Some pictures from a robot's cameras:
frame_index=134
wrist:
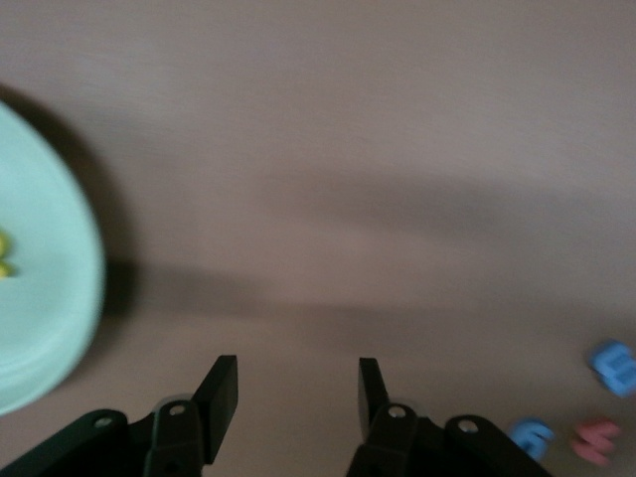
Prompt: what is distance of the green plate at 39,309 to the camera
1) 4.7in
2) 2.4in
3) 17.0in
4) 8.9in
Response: 4

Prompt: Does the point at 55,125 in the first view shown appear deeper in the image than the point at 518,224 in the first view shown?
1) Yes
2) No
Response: 2

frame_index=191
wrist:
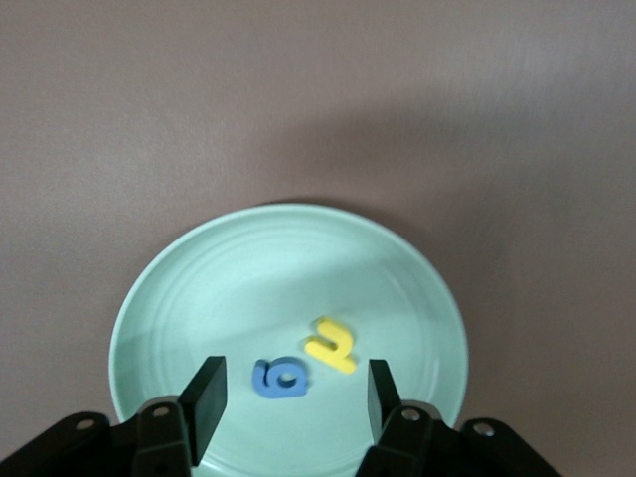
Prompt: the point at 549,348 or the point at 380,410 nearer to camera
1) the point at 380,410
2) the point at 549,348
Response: 1

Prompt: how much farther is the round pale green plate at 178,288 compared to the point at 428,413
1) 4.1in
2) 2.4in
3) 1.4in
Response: 1

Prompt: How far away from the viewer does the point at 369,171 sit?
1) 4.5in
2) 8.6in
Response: 2

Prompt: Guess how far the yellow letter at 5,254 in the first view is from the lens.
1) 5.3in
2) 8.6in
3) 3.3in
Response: 2

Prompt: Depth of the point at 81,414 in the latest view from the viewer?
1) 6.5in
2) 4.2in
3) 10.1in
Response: 2

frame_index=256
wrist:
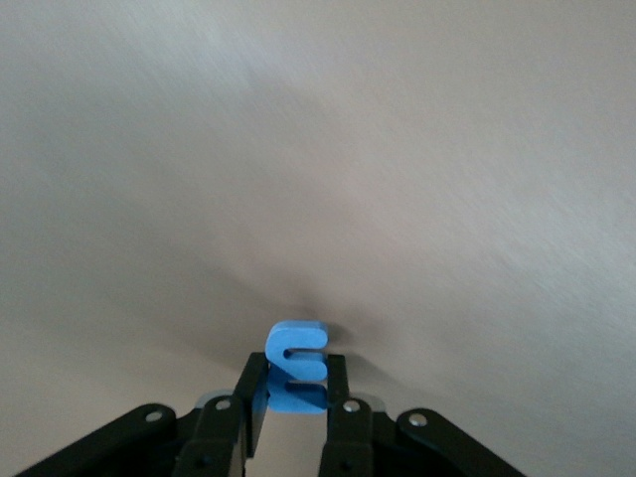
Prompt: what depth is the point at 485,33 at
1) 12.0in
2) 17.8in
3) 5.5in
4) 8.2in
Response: 3

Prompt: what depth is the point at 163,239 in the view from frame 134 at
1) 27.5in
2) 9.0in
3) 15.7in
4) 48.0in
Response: 2

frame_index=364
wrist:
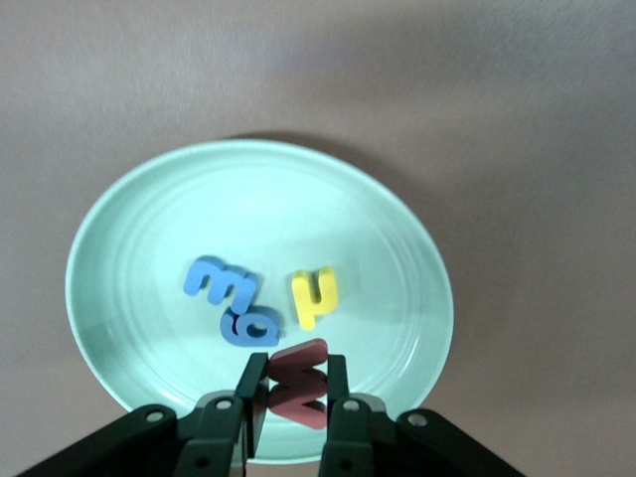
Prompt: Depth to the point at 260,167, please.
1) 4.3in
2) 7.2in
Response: 2

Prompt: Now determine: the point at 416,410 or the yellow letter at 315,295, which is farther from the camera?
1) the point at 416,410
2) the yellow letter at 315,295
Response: 2

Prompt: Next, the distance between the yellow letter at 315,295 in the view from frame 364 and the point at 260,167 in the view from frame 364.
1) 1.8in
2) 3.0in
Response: 2

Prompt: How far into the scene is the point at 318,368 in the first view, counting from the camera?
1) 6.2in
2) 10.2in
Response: 2

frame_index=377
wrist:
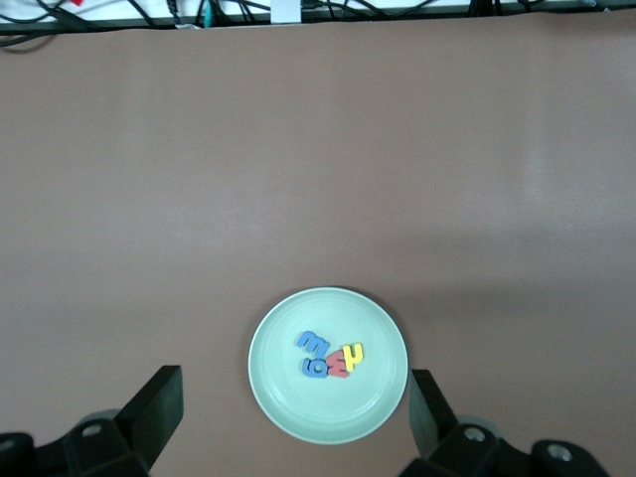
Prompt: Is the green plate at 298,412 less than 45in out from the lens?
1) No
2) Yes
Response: 2

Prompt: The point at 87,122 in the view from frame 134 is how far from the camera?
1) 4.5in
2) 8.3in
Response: 2

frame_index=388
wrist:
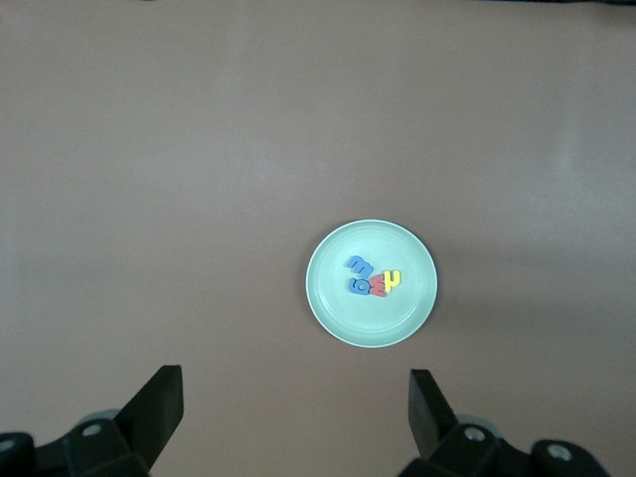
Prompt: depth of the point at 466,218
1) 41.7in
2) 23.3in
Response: 2

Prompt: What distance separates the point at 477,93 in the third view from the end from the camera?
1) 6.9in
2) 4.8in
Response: 1

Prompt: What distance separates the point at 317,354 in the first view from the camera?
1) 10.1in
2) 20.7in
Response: 1

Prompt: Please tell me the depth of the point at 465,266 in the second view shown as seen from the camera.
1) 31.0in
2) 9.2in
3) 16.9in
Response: 2

